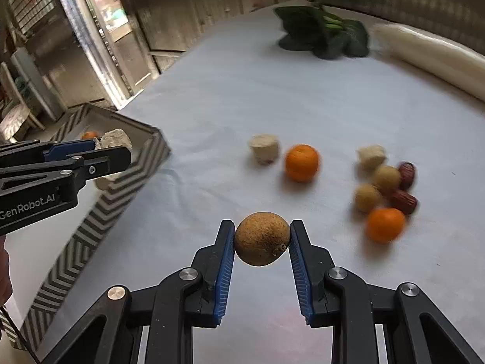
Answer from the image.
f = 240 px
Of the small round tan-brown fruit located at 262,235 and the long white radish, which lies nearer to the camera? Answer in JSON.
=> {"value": "small round tan-brown fruit"}
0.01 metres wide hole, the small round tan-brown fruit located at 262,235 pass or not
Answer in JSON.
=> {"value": false}
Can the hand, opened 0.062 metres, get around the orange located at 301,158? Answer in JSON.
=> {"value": true}
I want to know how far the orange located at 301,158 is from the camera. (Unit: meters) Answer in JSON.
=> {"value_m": 0.204}
